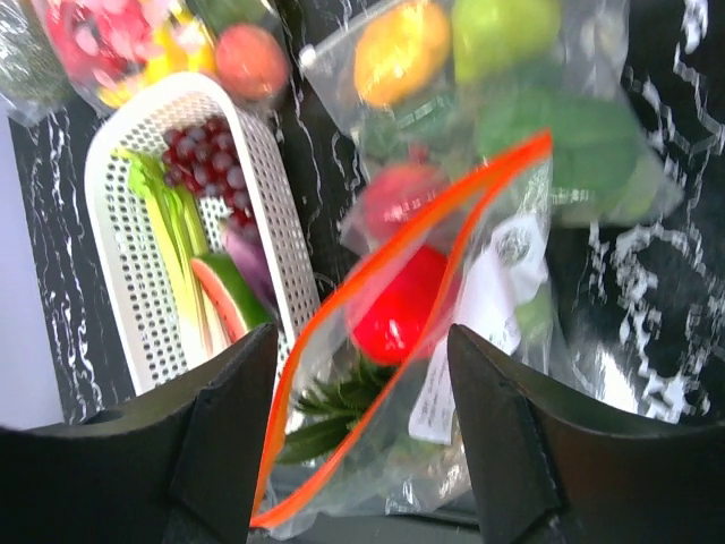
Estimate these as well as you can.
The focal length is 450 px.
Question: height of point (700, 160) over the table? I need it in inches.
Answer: 0.0 inches

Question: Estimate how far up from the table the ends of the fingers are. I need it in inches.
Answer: 9.8 inches

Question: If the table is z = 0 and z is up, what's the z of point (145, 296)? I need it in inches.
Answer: 2.1 inches

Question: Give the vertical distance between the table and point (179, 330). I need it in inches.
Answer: 1.8 inches

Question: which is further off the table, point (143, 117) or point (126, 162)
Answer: point (143, 117)

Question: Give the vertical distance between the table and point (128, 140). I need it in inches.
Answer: 2.7 inches

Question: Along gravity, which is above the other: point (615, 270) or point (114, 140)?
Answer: point (114, 140)

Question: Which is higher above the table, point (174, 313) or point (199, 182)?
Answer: point (199, 182)

